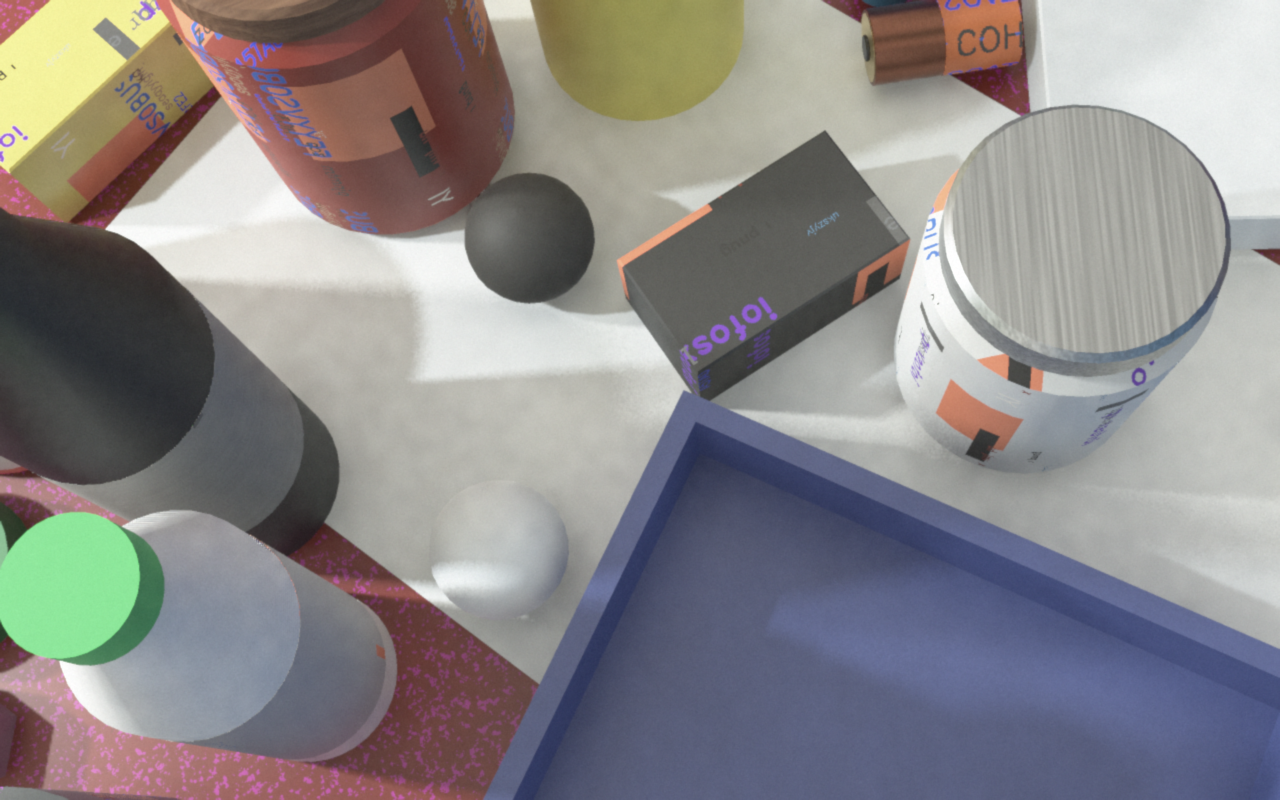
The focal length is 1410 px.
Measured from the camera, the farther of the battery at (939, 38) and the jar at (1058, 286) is the battery.
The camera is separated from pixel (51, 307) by 11.9 inches.
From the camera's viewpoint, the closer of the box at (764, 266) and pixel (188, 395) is pixel (188, 395).
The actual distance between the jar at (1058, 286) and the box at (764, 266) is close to 4.3 inches.
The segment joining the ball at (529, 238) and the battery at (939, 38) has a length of 6.1 inches.
